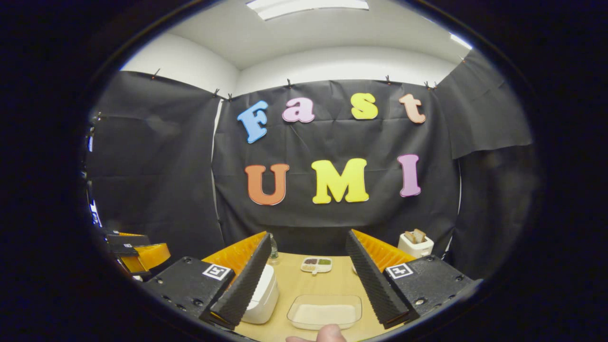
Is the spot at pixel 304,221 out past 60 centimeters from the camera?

yes

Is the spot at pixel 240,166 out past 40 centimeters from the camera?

yes

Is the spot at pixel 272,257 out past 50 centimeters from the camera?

yes

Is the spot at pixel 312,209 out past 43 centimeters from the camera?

yes

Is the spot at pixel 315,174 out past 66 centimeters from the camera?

yes

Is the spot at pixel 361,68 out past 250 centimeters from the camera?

no

